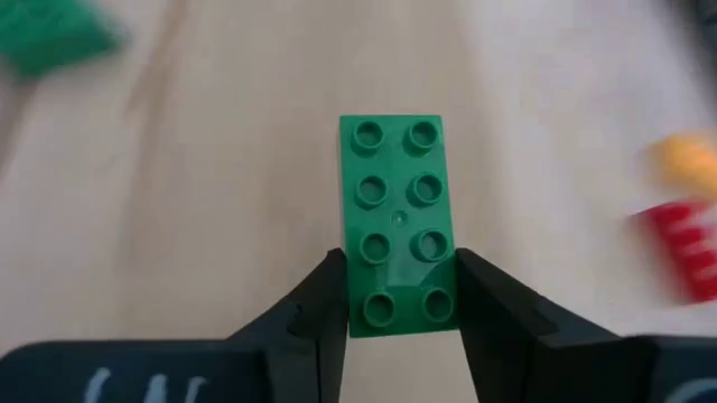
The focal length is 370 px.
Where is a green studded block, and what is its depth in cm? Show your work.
Pixel: (394, 202)
Edges: (390, 116), (404, 334)
Span in the image = √((404 − 390)² + (334 − 116)²) = 218 px
Real span ≈ 5.8 cm
Distance = focal length × real span ÷ span in the image = 370 × 5.8 ÷ 218 = 9.8 cm
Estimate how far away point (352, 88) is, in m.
0.194
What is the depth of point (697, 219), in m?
0.224
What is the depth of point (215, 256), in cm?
13.8
